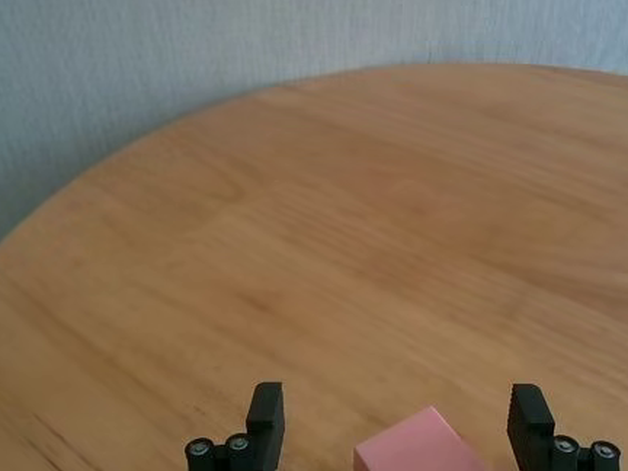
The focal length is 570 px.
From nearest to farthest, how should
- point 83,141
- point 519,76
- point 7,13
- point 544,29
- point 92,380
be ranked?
point 92,380 → point 7,13 → point 83,141 → point 519,76 → point 544,29

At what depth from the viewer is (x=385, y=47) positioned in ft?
1.624

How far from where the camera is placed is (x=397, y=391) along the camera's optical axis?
0.730 feet

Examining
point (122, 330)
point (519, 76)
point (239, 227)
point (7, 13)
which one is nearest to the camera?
point (122, 330)

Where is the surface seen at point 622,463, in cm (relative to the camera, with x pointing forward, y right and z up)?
(19.1, 11.0, -8.1)

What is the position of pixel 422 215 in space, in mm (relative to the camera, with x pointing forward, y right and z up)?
(318, 61, 11)

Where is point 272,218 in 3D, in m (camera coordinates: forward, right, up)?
(0.322, -0.022, 0.009)

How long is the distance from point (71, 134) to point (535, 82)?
36.7 centimetres

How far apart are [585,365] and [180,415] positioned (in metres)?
0.164

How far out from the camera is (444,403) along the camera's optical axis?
0.217m

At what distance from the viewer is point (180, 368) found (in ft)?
0.780

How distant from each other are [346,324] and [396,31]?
1.066 feet

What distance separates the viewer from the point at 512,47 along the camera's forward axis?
0.544 meters

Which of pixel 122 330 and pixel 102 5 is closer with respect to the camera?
pixel 122 330

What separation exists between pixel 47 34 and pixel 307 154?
0.630 ft

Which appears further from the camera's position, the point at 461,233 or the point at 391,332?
the point at 461,233

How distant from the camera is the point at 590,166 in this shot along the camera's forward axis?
35.4 cm

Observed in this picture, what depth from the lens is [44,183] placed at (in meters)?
0.453

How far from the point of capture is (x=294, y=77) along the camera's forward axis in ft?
1.574

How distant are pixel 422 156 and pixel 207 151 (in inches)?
5.60

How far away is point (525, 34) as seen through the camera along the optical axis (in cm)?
54.1

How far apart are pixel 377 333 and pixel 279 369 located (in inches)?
1.80

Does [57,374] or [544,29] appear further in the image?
[544,29]
